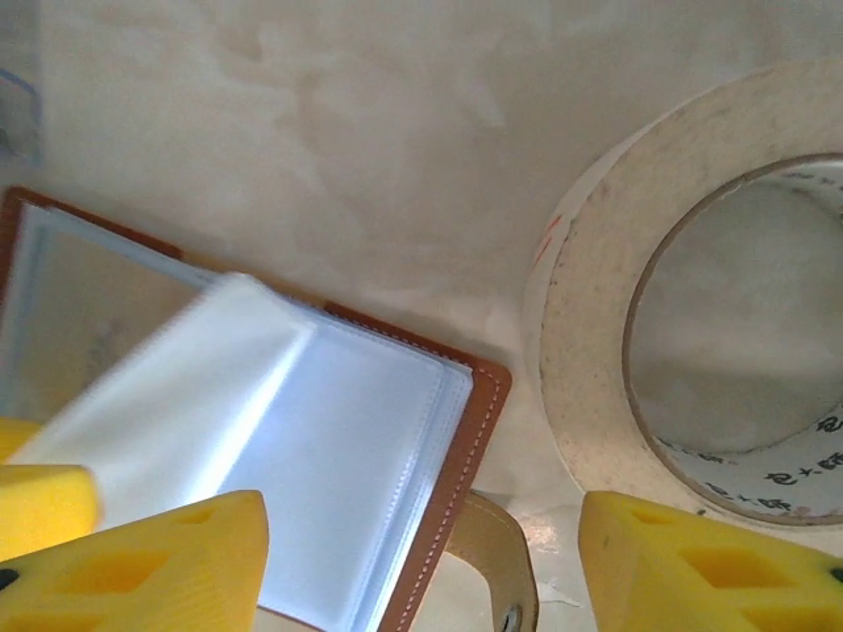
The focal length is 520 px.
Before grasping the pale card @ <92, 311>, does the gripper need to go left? Yes.
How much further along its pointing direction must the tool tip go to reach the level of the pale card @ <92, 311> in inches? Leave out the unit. 2.7
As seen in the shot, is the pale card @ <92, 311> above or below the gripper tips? Above.
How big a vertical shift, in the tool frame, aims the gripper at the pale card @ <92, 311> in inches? 0.4 up
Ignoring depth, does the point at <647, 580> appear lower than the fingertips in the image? Yes.
